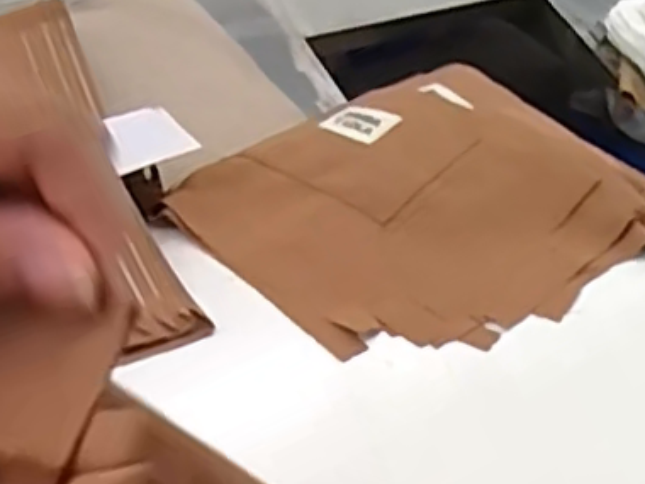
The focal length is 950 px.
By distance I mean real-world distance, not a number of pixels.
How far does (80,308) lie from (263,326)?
36.7cm

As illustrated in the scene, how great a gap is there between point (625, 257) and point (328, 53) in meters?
0.50

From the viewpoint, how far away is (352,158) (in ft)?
2.31

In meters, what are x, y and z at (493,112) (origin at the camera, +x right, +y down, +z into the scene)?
(0.134, -0.101, 0.734)

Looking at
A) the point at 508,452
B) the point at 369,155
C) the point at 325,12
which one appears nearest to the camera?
the point at 508,452

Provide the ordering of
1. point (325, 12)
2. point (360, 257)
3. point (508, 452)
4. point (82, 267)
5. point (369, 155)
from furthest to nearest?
point (325, 12) > point (369, 155) > point (360, 257) > point (508, 452) > point (82, 267)

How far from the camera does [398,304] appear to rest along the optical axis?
59.6cm

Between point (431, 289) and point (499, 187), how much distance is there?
0.361 ft

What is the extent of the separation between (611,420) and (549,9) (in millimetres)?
701

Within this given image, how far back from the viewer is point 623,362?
587 mm

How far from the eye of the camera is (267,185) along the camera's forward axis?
0.70 meters

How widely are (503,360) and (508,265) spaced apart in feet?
0.24

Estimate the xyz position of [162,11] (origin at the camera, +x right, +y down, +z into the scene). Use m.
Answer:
(-0.157, -0.229, 0.963)

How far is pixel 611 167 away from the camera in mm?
696

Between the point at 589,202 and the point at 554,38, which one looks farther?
the point at 554,38

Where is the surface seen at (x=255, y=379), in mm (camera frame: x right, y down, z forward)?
(-38, 80, 566)

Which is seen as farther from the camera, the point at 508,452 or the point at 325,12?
the point at 325,12

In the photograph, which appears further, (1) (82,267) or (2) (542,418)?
(2) (542,418)

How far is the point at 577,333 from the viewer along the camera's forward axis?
1.933 ft

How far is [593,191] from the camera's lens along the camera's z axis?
0.67 m

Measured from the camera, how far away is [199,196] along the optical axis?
70.0 cm

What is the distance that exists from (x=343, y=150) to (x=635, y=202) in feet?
0.71

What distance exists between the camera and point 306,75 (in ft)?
3.28
